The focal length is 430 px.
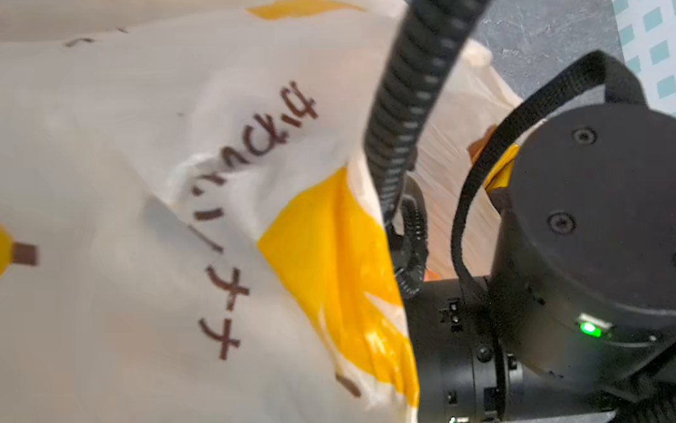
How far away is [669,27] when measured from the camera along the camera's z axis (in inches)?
26.18

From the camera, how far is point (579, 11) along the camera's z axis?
0.648 metres

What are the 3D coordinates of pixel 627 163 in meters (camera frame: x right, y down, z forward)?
(0.074, -0.012, 0.099)

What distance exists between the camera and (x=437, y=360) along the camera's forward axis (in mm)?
151

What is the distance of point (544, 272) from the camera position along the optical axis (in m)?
0.092

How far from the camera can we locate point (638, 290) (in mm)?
83

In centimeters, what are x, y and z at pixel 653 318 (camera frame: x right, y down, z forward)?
(6.8, 2.1, 8.1)

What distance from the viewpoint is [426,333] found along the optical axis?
0.510 ft

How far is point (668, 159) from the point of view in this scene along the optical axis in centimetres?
9.7

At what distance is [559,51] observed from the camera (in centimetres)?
59.6

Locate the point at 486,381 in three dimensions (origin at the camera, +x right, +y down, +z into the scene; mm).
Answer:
(56, 59, 149)

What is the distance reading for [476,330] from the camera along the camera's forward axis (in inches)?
6.04
